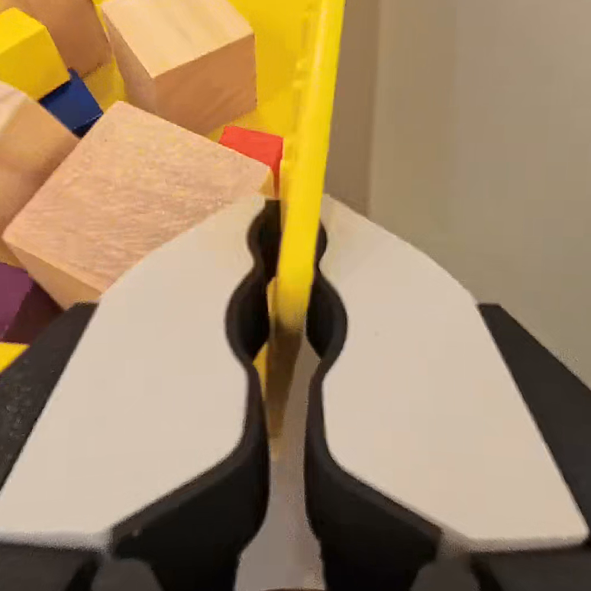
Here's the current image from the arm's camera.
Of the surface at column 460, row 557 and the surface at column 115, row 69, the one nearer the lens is the surface at column 460, row 557.
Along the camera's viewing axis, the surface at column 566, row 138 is 219 mm out.
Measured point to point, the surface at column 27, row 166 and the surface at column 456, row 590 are 142 mm apart.
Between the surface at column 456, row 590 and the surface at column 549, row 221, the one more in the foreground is the surface at column 456, row 590.
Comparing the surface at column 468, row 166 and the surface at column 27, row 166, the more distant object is the surface at column 468, row 166.
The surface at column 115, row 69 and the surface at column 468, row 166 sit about 141 mm from each other.
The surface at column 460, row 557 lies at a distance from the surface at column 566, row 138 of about 194 mm.
